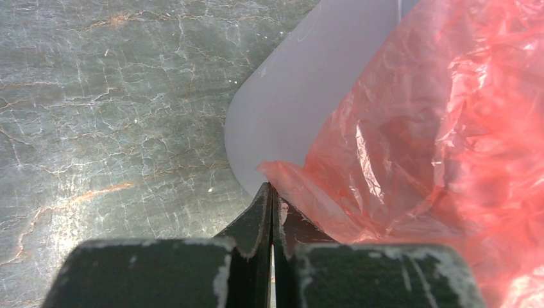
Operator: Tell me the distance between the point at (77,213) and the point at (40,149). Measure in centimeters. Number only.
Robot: 6.6
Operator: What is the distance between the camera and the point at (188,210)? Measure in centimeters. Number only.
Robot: 30.2
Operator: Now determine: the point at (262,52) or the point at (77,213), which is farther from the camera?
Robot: point at (262,52)
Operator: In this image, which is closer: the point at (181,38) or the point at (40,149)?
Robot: point at (40,149)
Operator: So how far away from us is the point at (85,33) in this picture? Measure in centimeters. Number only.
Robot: 26.6
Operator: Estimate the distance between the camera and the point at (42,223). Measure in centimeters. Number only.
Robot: 24.2
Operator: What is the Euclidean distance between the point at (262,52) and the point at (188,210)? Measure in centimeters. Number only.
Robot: 21.4
